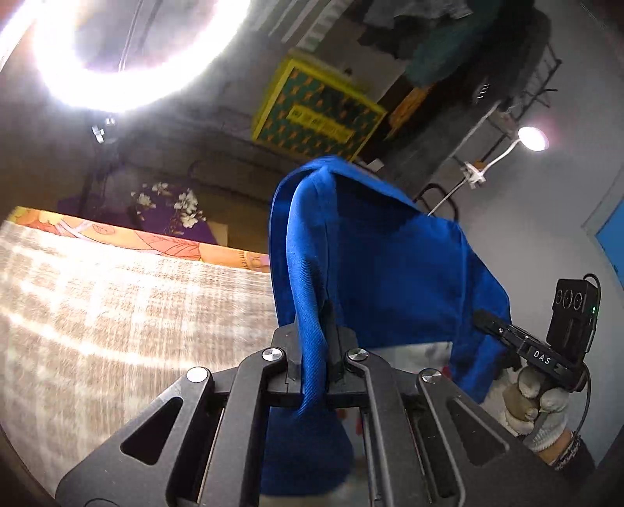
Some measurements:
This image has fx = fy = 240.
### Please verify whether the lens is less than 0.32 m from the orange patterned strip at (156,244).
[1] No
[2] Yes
2

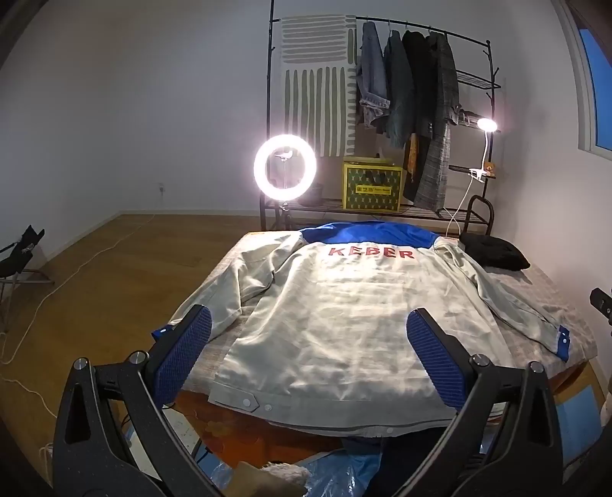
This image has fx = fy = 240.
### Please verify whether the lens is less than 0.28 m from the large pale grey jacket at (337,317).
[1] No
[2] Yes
1

